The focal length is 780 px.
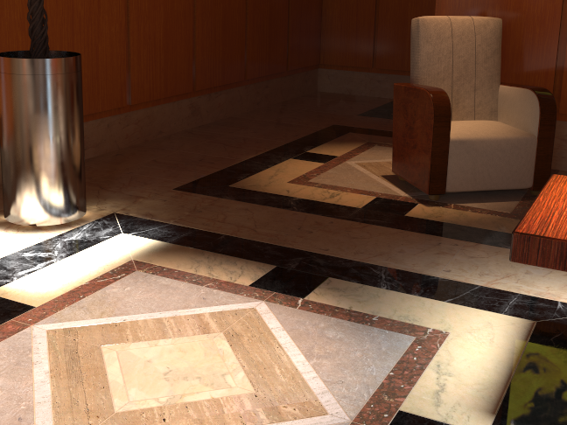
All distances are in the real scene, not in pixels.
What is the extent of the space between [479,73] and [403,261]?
1.67 metres

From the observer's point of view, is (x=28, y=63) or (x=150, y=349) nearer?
(x=150, y=349)

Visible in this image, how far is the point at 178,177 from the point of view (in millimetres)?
4540

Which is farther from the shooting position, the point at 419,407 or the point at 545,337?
the point at 545,337

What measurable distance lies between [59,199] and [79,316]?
106 centimetres

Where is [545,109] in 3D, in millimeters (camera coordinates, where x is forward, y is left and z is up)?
(4210, -1426, 560)

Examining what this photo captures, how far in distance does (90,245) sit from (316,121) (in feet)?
10.7

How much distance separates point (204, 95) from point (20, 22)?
2.05 metres

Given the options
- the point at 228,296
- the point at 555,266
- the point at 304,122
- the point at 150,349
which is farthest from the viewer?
the point at 304,122

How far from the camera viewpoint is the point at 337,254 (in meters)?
3.40

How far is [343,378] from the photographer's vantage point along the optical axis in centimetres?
238

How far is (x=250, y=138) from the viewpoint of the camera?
5.66m

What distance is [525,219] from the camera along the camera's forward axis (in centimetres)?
217

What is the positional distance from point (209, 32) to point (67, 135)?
257 centimetres

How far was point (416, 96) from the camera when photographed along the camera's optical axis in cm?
423

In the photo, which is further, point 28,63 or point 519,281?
point 28,63

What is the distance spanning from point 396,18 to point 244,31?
177 centimetres

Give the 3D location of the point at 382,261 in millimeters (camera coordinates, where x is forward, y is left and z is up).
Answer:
(3336, -423, -205)

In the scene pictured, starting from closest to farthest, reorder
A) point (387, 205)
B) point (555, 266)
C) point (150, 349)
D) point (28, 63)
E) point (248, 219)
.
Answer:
point (555, 266) → point (150, 349) → point (28, 63) → point (248, 219) → point (387, 205)

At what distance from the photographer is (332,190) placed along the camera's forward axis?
4.38 meters

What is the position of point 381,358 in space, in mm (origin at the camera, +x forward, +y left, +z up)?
(2509, -312, -461)

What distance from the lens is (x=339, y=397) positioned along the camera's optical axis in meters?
2.28

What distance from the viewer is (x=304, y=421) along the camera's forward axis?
2151mm
